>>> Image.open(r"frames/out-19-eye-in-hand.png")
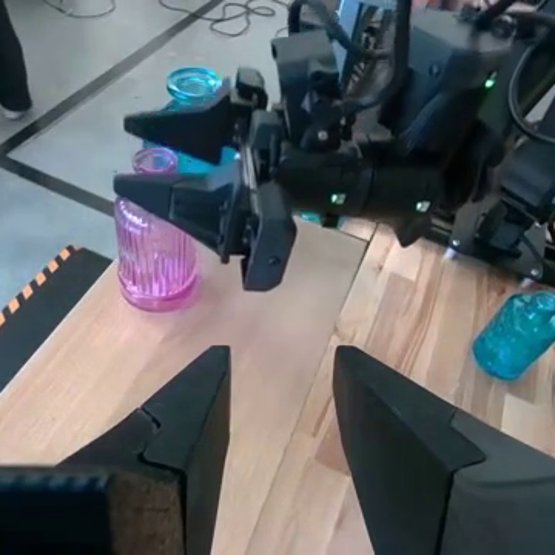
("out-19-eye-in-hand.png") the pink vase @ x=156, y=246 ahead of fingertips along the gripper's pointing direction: 9.8 inches
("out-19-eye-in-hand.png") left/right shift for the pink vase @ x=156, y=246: 2.9 inches to the left
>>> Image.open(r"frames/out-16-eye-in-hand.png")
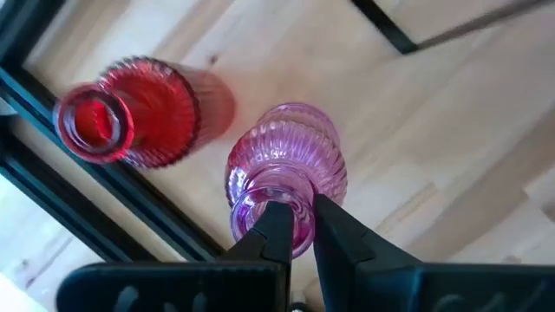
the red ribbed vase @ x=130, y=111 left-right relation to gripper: left
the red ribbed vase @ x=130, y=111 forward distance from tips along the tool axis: 0.4 inches
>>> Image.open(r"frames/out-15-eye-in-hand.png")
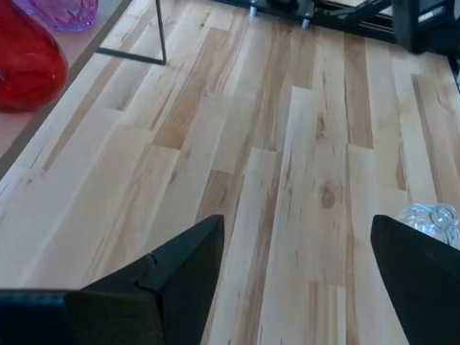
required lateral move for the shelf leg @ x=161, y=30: left
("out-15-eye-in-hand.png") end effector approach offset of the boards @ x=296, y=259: 7.7 inches
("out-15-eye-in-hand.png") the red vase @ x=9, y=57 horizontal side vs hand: left
